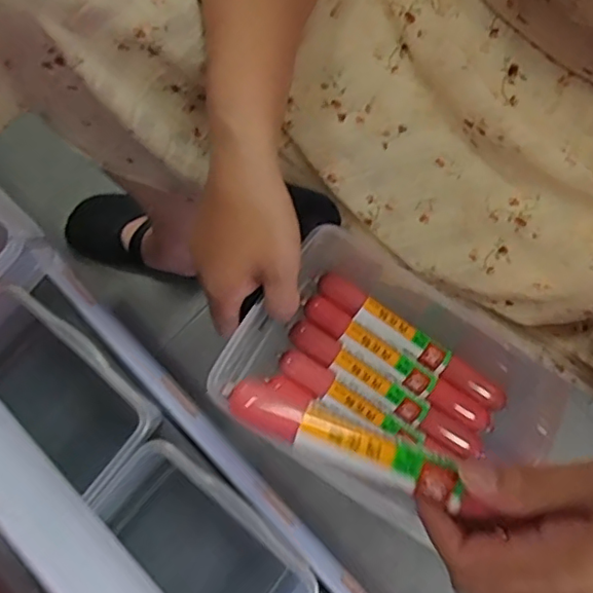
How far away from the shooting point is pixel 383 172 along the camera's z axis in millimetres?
459

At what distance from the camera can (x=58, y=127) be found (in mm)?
487

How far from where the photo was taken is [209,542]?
61.5 centimetres

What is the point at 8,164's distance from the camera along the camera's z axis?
0.789m

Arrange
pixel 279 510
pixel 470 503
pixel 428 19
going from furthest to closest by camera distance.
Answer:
pixel 279 510, pixel 428 19, pixel 470 503

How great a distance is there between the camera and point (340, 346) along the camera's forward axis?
458 millimetres

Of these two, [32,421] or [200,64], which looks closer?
[200,64]

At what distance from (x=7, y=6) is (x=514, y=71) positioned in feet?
1.081

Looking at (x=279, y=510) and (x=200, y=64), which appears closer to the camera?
(x=200, y=64)

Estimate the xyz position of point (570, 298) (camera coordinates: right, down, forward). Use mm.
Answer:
(197, 1, 419)

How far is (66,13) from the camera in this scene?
0.373 m

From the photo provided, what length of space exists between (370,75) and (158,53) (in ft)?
0.507

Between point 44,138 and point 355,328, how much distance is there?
578 mm

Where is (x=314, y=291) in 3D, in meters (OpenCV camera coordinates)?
(0.015, -0.004, 0.473)

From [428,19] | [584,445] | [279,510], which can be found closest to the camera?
[428,19]

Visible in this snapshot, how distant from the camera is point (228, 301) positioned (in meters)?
0.387

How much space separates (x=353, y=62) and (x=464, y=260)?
0.173 metres

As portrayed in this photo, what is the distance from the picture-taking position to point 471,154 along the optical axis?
1.433 feet

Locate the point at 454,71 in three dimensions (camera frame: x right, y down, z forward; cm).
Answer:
(10.8, -15.3, 39.2)

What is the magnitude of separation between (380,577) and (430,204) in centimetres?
52.6

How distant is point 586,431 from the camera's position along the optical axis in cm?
48.9

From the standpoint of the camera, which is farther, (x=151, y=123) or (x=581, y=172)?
(x=151, y=123)

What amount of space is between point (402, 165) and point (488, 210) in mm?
75
